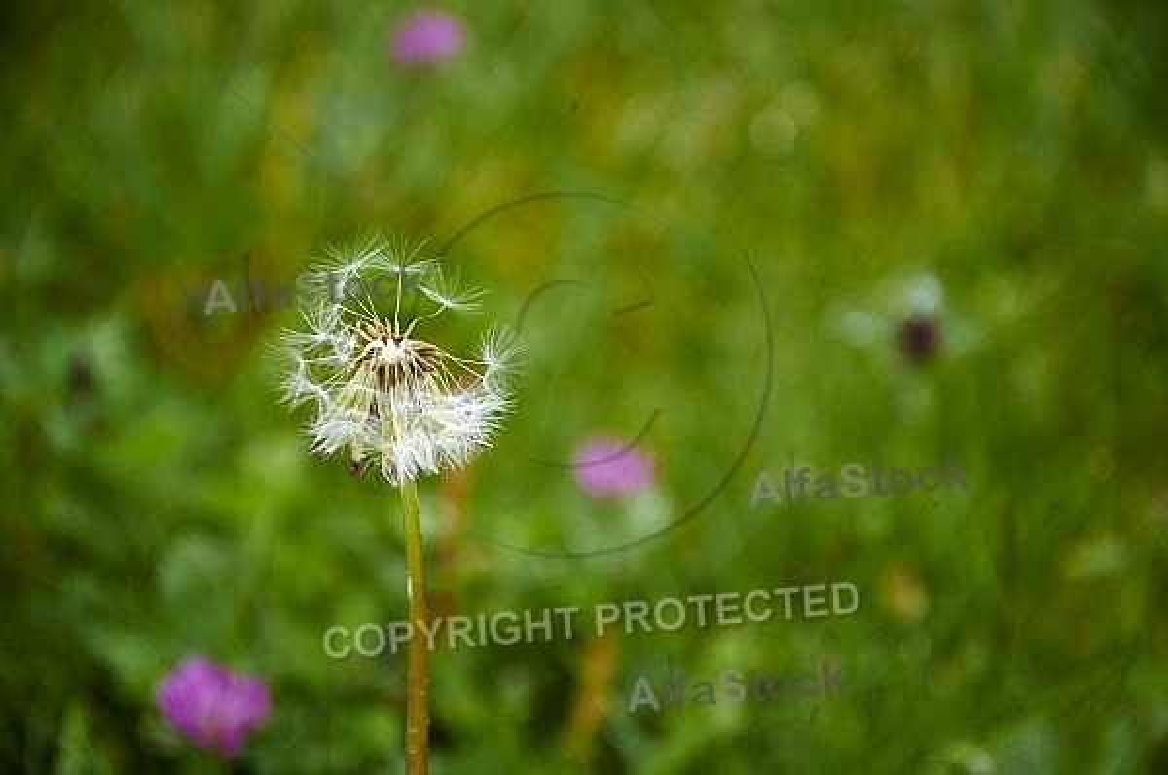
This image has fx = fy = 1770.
camera distance: the dandelion seed at (396,370) less than the purple clover flower at (213,703)? (Y/N)
Answer:
Y.
Determine the distance from the purple clover flower at (213,703) to the dandelion seed at (396,370). (Unit: meters)
Answer:
Roughly 0.153 metres.
Give the depth of pixel (1065,569) relative to the camera. (Unit: meters)
Answer:
I'd estimate 0.502 metres.
Can you tell how far pixel (976,470) is from the camera (meters)?
Answer:
Its depth is about 0.521 metres.
depth from camera for pixel (748,589)
(Unit: meters)
Answer:
Maybe 0.493 metres.
Please give distance of pixel (976,470) from pixel (491,579). (Unit: meters)
Answer:
Best guess: 0.150 metres.
